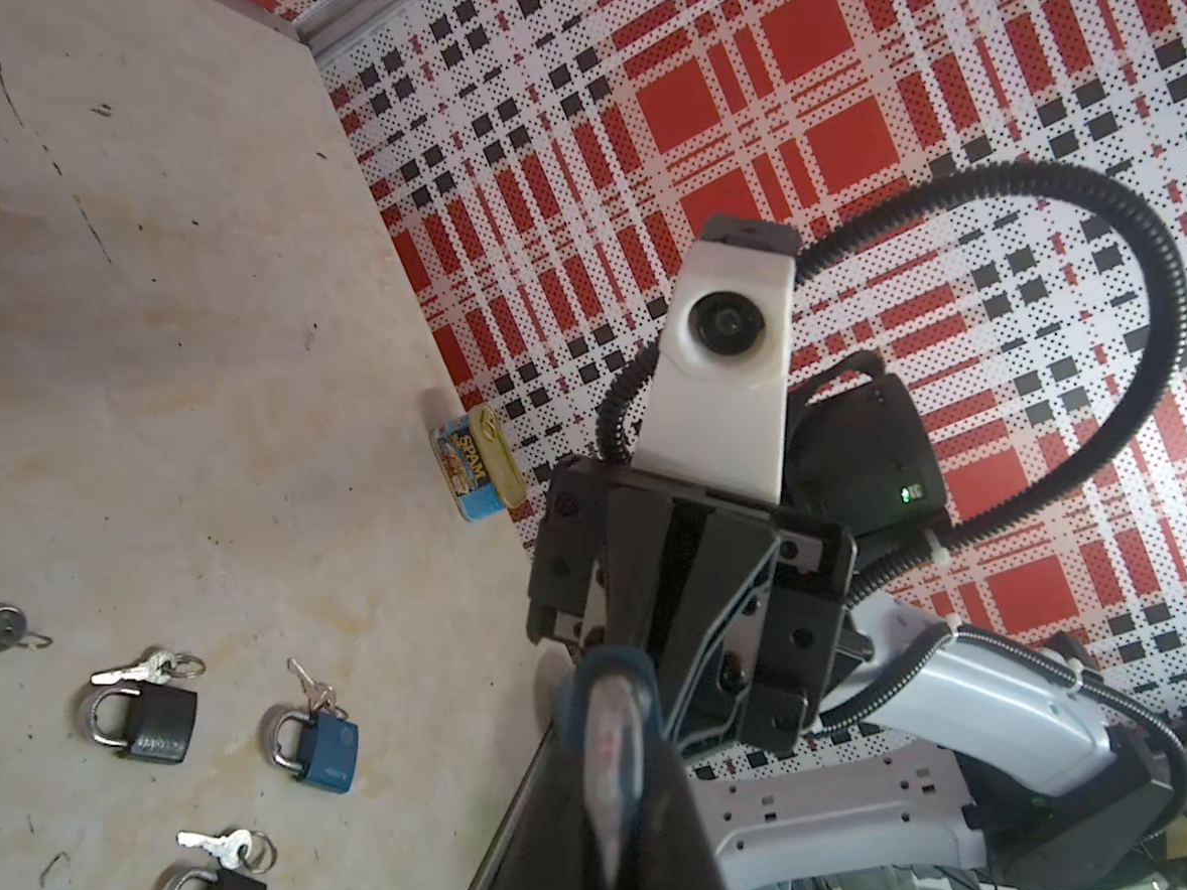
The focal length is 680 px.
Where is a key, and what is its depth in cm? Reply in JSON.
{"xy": [242, 849], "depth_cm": 35.1}
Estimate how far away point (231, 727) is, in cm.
37.4
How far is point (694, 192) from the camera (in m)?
0.73
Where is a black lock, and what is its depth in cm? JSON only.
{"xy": [161, 715], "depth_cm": 33.1}
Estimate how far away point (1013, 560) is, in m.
0.71
